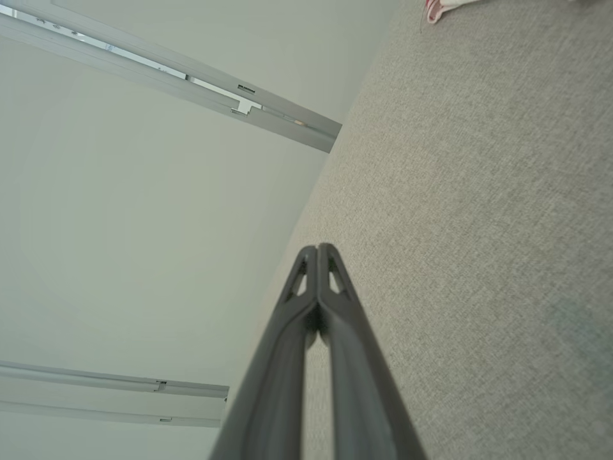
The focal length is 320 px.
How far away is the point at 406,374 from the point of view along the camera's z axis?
0.189 metres

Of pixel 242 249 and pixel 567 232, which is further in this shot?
pixel 242 249

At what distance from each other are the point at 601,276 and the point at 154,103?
0.736 metres

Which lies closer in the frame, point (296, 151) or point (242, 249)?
point (296, 151)

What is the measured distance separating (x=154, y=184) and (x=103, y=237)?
20.5 cm

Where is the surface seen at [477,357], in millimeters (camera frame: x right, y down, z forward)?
(85, 63, 152)

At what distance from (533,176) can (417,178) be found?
0.268 ft

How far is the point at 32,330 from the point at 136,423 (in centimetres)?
45.6

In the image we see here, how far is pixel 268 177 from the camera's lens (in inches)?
30.15

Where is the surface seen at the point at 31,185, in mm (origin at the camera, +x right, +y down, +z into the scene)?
(-618, -100, 689)

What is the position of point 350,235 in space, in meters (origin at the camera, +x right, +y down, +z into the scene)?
(0.042, 0.005, 0.289)

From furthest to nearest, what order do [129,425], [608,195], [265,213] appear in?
[129,425] → [265,213] → [608,195]

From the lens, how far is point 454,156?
196mm

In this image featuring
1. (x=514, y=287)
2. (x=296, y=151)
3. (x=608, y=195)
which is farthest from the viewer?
(x=296, y=151)

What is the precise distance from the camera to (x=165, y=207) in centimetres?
76.6

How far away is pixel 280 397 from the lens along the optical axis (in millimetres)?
59

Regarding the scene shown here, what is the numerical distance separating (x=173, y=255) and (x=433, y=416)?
31.32 inches

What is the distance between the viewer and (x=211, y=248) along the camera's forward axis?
847mm

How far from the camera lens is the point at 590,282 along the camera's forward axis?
11.9 cm

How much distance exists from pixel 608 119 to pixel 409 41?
0.217 metres

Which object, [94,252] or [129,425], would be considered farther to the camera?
[129,425]

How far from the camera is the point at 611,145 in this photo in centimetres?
12.1

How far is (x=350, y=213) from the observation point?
0.302 meters
